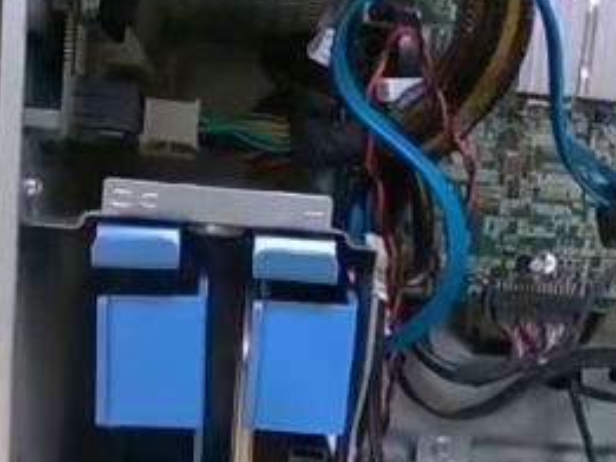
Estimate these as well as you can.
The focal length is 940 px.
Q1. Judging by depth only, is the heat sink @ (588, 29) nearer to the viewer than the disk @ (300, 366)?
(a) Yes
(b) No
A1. (b)

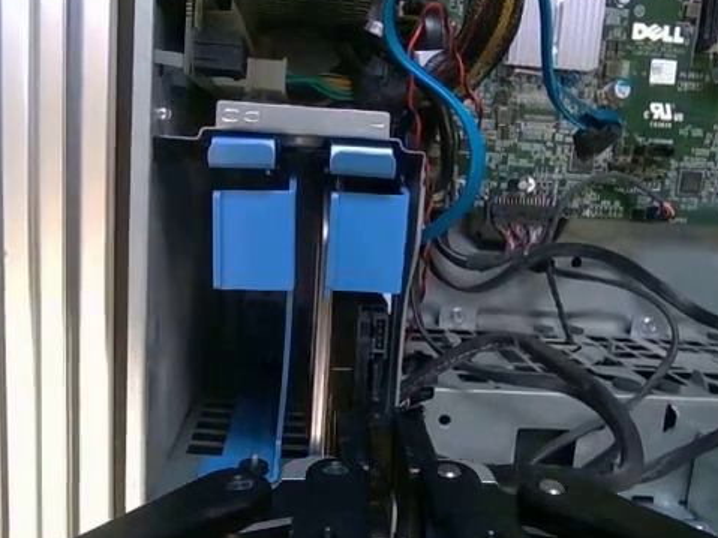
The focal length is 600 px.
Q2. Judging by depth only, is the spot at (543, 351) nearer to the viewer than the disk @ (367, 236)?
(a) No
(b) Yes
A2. (a)

